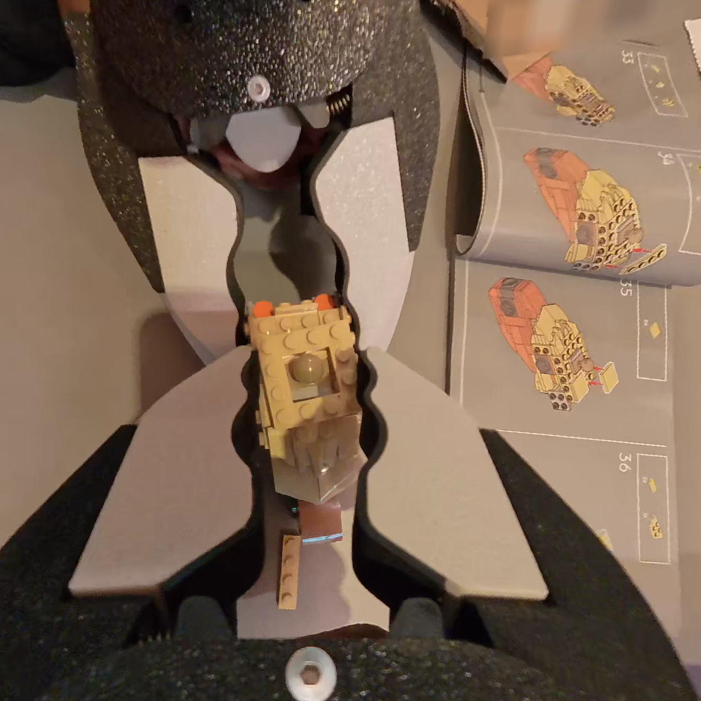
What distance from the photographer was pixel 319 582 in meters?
0.189

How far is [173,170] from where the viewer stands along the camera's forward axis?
12.3cm

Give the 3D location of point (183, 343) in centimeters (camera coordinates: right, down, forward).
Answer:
(-8.2, -0.2, 19.8)

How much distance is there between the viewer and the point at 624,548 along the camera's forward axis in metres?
0.223

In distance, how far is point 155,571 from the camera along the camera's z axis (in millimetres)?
59

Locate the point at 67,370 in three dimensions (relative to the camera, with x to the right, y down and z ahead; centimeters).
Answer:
(-13.3, 1.0, 18.3)

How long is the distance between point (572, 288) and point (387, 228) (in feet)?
0.481

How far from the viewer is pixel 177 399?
3.78 inches

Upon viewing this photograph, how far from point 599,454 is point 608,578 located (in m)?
0.187

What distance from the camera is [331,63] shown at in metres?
0.117

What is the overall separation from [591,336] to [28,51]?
0.300 m

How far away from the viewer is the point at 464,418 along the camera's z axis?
9.9 cm

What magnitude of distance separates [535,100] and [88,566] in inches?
11.54

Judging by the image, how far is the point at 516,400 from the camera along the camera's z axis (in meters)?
0.226

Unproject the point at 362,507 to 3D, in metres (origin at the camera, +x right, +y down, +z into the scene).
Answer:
(0.001, 0.029, 0.074)

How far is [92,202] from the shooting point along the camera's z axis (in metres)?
0.201
